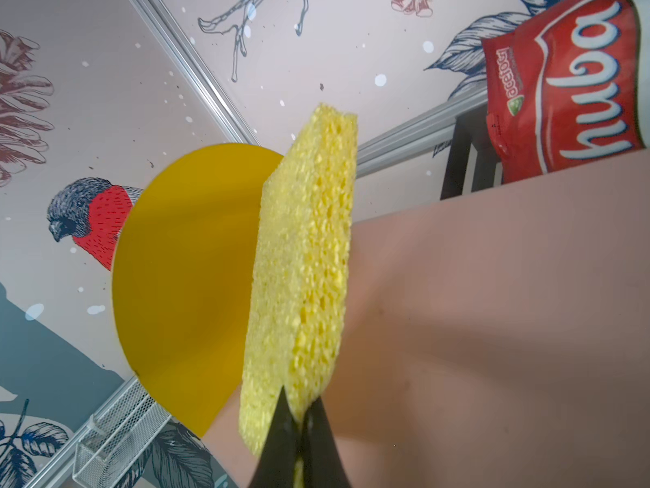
- what depth is the surface at column 171, row 367 at
- About 164 millimetres.
- what depth is the surface at column 45, row 88 at
- About 400 millimetres.
- what depth is the surface at column 558, row 64 at
- About 216 millimetres.
- what depth is the surface at column 475, row 64 at
- About 329 millimetres.
- what depth is the surface at column 188, row 462 at
- About 500 millimetres.
- what depth is the surface at column 22, row 377 at
- About 366 millimetres.
- I want to know how far the surface at column 402, row 98 is from the camera.
- About 392 millimetres.
- How far is the surface at column 22, row 377 located from the surface at column 171, row 367?
- About 422 millimetres.
